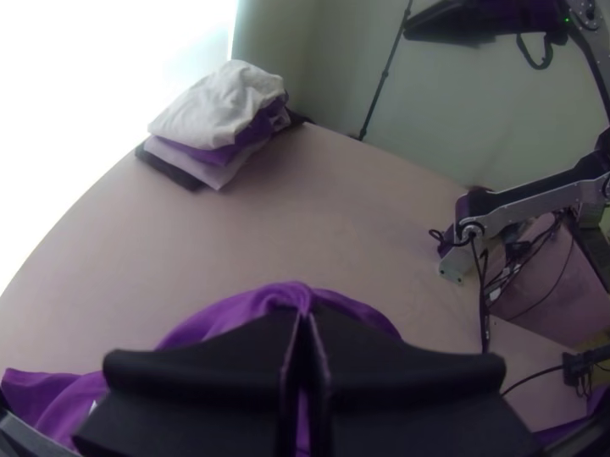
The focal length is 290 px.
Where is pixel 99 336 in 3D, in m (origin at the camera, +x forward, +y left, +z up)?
(0.295, 0.270, -0.141)

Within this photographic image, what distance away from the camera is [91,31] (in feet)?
1.197

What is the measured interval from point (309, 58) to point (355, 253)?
5.707 feet

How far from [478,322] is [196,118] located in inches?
23.10

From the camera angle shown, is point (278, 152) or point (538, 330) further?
point (538, 330)

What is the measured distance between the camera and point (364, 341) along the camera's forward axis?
0.062 meters

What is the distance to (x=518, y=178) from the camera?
1.718m

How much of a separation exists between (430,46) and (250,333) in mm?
1926

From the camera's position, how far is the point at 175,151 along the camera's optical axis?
18.29 inches

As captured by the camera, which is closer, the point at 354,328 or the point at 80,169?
the point at 354,328

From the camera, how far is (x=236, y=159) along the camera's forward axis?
0.514 meters

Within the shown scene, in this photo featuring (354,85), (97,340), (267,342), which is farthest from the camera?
(354,85)

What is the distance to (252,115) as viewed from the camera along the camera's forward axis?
18.69 inches

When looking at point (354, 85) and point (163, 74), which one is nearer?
point (163, 74)

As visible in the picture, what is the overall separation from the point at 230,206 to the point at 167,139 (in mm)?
171

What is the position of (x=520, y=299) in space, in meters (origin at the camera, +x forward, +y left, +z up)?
(0.738, -0.700, -0.225)

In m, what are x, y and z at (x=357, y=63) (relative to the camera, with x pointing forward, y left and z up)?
(1.656, -0.344, 1.073)

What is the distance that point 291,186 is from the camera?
1.772 ft

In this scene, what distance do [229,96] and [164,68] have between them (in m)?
0.364

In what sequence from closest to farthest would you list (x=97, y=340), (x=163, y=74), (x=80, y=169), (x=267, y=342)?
(x=267, y=342), (x=97, y=340), (x=80, y=169), (x=163, y=74)

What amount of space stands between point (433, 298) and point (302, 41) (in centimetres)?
172.6

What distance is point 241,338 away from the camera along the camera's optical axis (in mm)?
63

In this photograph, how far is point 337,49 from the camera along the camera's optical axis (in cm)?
162.7
